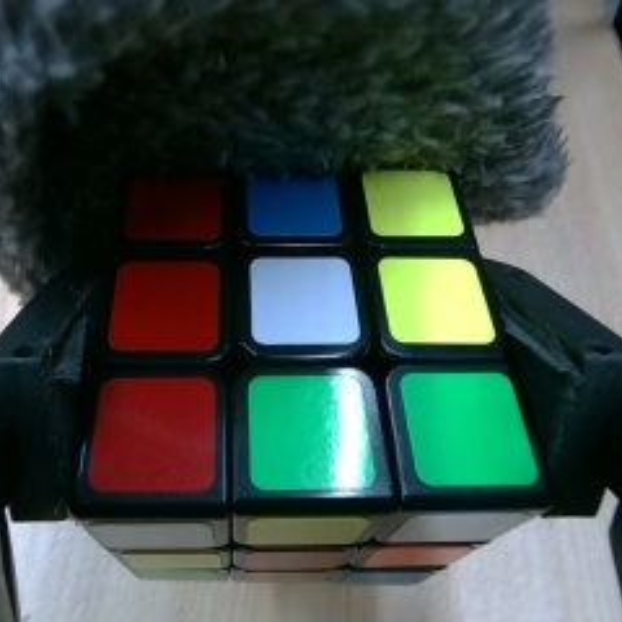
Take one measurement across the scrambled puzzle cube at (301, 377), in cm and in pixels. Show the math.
Physical span ≈ 6.0 cm
Edge pixels: (86, 377), (511, 377)
Span in the image = 511 − 86 = 425 px
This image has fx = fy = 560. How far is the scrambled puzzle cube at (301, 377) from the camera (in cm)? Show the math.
Depth = focal length × physical span / span in the image = 560 × 6.0 / 425 = 7.9 cm
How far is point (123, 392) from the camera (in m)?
0.079
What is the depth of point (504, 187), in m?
0.108
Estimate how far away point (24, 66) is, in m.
0.070
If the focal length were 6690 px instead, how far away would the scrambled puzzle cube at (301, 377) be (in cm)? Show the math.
Depth = focal length × physical span / span in the image = 6690 × 6.0 / 425 = 94.4 cm
